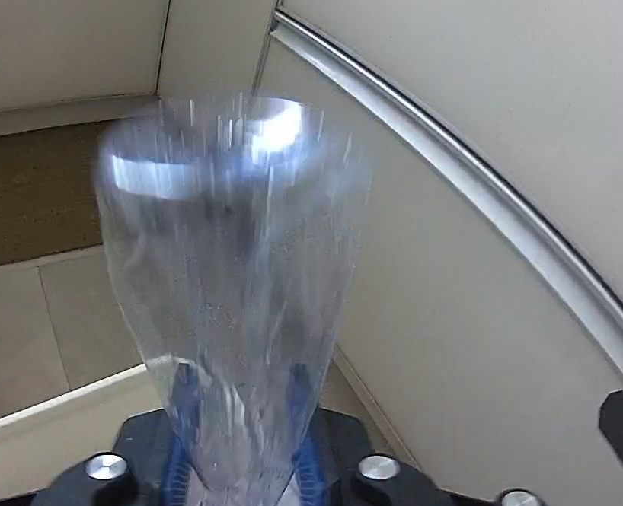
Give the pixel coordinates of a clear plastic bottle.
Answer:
(235, 255)

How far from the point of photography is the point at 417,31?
1.337 ft

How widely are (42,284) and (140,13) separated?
22.43 inches

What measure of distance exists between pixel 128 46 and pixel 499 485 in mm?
975

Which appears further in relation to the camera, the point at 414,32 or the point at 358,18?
the point at 358,18

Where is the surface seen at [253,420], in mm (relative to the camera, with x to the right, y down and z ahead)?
(-10, 30, 81)

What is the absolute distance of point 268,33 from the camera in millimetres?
594

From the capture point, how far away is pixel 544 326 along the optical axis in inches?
14.20

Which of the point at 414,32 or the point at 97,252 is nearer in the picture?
the point at 414,32

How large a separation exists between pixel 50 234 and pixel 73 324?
0.194 meters

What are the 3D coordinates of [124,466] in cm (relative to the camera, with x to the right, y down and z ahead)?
(-3.3, 3.9, 7.3)

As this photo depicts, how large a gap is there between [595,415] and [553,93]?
259mm

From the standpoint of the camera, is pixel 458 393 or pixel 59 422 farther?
pixel 458 393

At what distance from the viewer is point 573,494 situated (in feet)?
1.122

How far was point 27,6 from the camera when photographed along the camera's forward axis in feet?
2.160

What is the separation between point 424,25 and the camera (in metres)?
0.399

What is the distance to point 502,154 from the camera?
0.370m

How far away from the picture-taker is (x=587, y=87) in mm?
293
